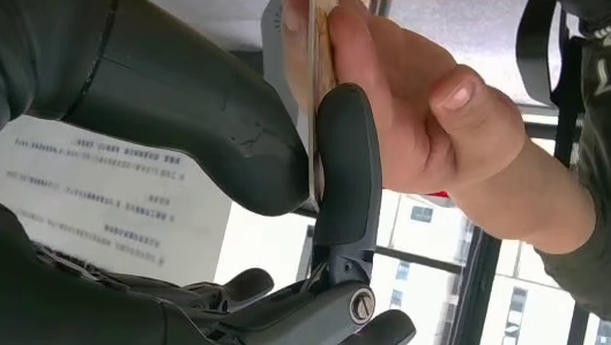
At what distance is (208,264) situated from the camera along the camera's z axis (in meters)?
3.219

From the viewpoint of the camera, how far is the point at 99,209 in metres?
3.823

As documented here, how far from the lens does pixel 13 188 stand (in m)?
4.447

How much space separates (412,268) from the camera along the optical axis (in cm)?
377.3

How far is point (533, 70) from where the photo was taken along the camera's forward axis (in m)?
0.930

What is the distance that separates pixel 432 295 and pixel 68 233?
2863 mm

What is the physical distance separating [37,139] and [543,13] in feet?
14.667

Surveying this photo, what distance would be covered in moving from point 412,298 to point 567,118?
2881 mm

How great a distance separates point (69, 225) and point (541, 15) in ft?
12.805

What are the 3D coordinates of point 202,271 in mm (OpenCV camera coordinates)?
(-664, 647, 3231)

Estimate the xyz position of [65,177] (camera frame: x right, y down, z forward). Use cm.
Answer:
(-194.7, 4.1, 410.9)

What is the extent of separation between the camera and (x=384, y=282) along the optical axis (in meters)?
3.872

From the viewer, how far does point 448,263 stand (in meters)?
3.586

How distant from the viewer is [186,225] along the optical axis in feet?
11.061

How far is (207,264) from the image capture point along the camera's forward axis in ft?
10.562

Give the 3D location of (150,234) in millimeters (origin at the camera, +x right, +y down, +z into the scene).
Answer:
(-1080, 440, 3509)
